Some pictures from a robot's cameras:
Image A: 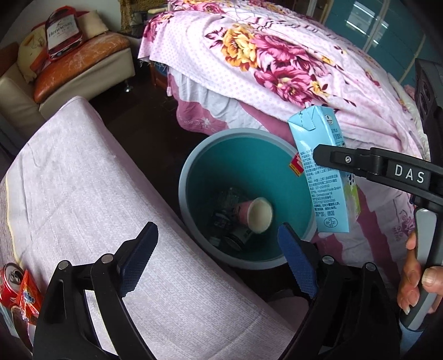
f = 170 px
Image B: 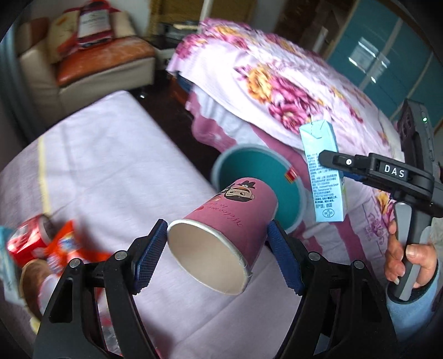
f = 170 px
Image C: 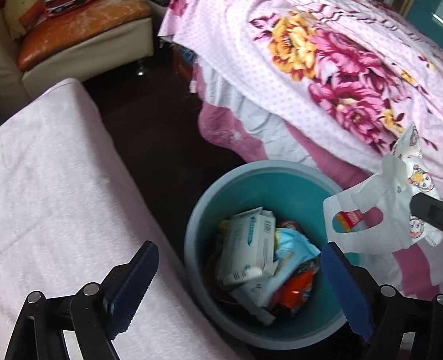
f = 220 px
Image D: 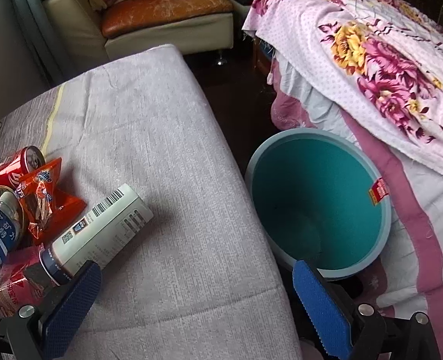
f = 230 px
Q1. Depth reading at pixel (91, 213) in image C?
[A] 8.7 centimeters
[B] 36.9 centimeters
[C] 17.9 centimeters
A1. [C]

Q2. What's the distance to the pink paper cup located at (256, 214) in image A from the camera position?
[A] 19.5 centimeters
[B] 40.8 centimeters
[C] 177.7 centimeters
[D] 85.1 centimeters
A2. [B]

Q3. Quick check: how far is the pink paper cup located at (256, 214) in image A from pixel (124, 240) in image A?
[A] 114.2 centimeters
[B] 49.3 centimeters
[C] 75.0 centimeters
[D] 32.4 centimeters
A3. [D]

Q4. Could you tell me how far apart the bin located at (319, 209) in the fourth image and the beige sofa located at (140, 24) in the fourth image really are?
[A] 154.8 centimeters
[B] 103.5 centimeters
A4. [B]

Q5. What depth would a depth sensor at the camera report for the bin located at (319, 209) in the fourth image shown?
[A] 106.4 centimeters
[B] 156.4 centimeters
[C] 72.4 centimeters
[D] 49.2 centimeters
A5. [D]

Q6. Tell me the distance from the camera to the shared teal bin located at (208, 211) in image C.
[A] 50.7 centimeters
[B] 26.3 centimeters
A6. [B]

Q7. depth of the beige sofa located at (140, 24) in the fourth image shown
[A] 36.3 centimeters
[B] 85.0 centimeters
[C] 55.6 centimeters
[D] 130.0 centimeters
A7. [B]

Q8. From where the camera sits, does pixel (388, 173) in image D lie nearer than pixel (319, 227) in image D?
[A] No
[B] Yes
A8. [B]

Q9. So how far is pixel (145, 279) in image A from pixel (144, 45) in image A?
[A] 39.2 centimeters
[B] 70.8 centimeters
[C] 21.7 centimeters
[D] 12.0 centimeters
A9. [B]

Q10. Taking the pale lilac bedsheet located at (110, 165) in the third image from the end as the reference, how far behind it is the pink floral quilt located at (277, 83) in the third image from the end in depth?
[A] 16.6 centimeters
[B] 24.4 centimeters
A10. [A]

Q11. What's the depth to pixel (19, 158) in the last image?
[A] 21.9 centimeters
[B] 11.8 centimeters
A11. [A]

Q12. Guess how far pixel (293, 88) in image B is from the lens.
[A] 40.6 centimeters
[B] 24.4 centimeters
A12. [A]

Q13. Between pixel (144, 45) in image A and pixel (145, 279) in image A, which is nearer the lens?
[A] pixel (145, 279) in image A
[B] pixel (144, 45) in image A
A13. [A]

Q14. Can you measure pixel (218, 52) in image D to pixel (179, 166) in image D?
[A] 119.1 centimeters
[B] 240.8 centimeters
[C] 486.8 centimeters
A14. [A]

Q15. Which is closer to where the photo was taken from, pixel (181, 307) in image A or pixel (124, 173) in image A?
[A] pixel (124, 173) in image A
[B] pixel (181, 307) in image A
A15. [B]

